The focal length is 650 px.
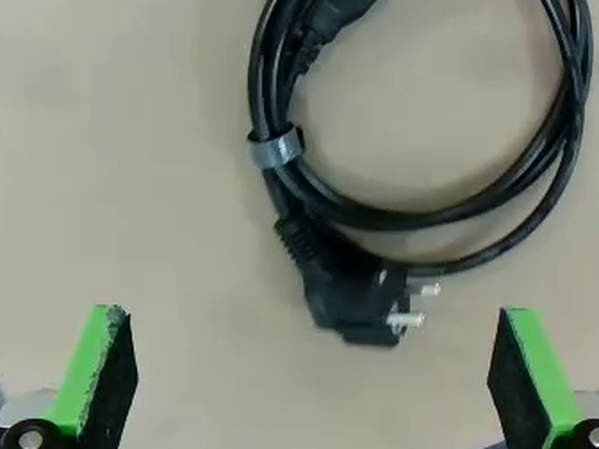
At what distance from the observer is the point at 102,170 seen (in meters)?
0.257

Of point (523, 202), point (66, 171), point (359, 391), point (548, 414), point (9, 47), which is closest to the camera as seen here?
point (548, 414)

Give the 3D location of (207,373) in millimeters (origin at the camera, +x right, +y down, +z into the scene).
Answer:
(-43, 71, 299)

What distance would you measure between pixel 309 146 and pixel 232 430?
150mm

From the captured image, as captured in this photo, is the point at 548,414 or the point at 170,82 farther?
the point at 170,82

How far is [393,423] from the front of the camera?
32.2 centimetres

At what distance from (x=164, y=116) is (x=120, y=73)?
2.5cm

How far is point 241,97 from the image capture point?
25.2 cm

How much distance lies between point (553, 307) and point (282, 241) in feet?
0.479

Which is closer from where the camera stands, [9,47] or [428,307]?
[9,47]

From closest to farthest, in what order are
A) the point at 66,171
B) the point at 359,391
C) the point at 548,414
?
the point at 548,414
the point at 66,171
the point at 359,391

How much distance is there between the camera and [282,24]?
22.5 cm

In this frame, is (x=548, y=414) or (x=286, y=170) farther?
(x=286, y=170)

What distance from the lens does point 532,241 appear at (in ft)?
0.952

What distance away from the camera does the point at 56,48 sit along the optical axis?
0.237 metres

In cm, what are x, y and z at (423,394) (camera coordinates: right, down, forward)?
(6.3, 8.7, 31.7)

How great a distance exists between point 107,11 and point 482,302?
0.697ft

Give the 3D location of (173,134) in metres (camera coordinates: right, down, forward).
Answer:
(-0.051, -0.036, 0.255)

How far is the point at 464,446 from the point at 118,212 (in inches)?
8.77

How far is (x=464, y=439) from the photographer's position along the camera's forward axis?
334 millimetres

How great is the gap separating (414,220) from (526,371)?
15.0cm

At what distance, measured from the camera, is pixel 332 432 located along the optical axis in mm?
321

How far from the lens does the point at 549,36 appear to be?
254mm
